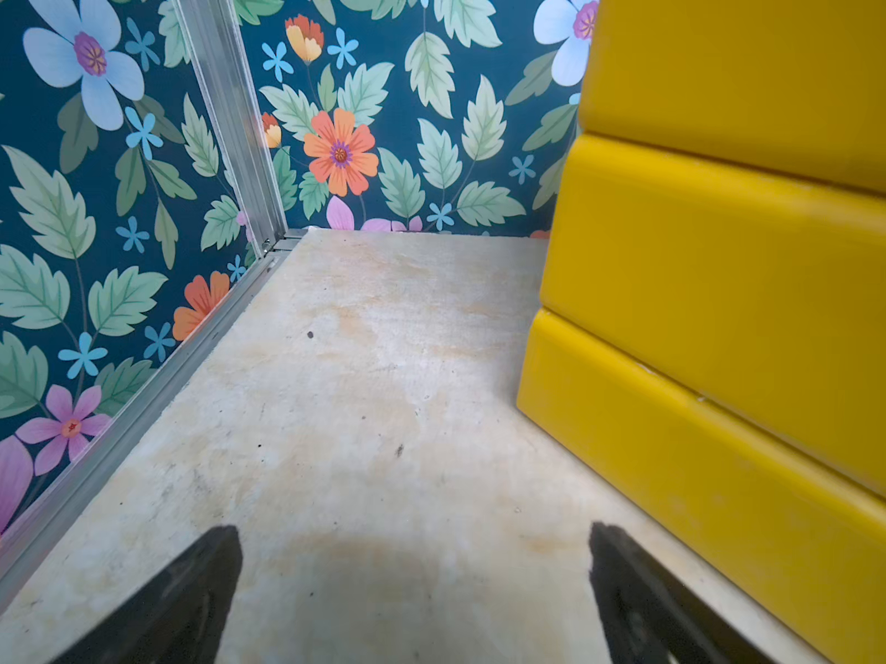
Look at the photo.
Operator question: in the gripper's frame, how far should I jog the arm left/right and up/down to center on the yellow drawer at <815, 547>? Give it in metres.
Shift 0.141 metres to the right and 0.035 metres down.
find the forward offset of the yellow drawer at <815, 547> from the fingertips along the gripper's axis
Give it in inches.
Roughly 0.9 inches ahead of the tips.
